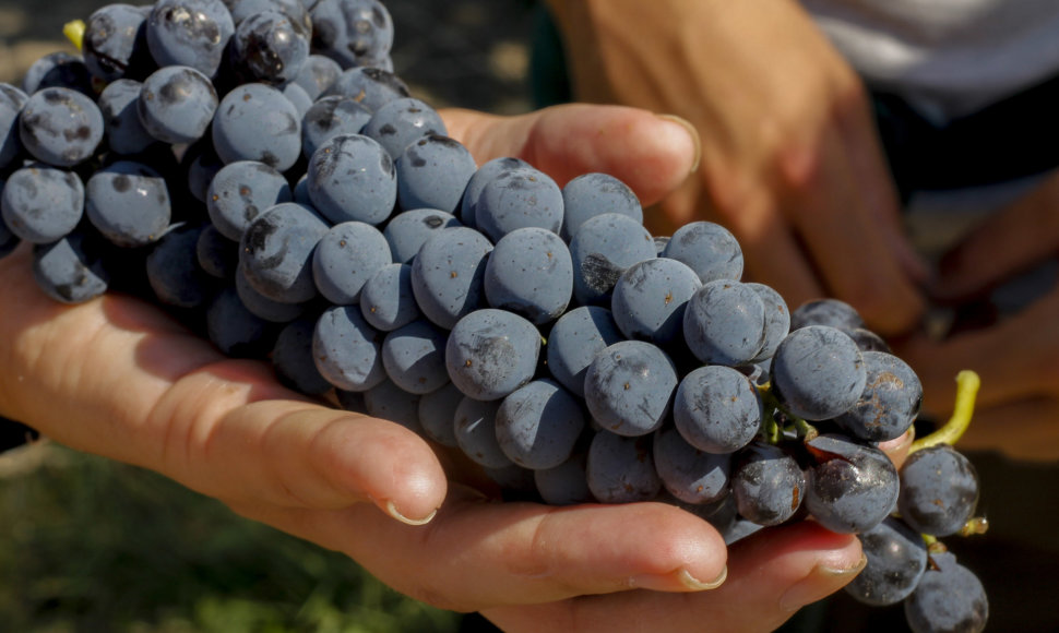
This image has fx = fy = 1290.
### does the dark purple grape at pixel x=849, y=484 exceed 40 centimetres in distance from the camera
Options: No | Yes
No

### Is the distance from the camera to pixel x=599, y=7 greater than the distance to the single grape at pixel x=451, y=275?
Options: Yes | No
Yes

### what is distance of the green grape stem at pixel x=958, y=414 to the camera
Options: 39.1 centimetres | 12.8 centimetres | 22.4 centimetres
22.4 centimetres

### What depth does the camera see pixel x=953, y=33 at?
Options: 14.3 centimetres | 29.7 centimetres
29.7 centimetres

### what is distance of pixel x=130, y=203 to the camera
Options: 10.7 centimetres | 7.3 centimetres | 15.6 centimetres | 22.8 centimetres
22.8 centimetres

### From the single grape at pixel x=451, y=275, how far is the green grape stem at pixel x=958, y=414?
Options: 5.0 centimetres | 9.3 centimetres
9.3 centimetres

